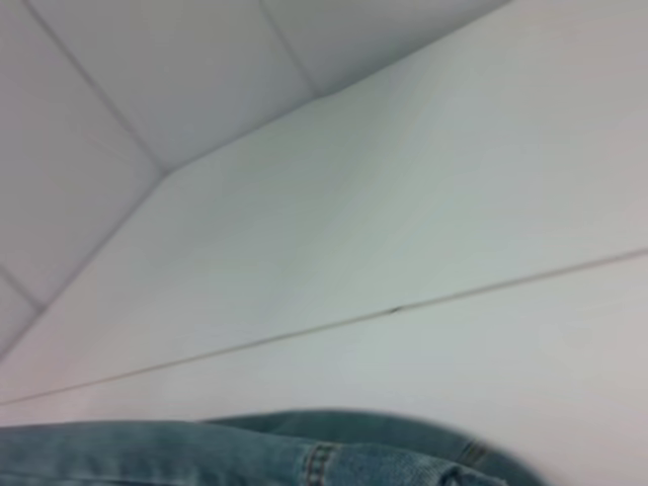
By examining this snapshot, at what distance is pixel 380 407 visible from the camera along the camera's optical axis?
374 millimetres

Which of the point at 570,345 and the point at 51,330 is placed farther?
the point at 51,330

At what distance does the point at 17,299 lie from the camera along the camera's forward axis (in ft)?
3.15

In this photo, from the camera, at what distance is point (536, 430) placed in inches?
11.75

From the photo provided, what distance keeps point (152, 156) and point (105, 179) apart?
0.09 meters

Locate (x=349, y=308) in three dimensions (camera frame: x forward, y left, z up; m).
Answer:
(0.481, -0.015, -0.050)

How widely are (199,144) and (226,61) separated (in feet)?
0.64

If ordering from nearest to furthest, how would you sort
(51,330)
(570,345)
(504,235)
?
1. (570,345)
2. (504,235)
3. (51,330)

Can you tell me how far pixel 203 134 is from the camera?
1.08m

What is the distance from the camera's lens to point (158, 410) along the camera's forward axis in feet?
1.75

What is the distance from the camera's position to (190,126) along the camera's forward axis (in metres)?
1.07

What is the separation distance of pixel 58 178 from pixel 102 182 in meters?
0.08

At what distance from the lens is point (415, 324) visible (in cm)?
41.7

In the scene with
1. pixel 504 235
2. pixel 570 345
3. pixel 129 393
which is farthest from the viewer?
pixel 129 393

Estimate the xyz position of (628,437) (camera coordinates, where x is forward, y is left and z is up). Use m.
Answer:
(0.269, -0.129, -0.084)

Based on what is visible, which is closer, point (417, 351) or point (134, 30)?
point (417, 351)

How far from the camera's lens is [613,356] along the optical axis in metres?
0.31

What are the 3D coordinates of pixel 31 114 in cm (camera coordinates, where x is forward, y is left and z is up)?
(101.9, 49.2, 21.3)

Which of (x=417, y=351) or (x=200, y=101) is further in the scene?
(x=200, y=101)

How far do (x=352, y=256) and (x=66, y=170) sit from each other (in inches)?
27.86

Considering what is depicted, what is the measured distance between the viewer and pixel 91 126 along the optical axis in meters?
1.10

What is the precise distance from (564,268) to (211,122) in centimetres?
79.3

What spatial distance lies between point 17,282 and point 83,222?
6.09 inches
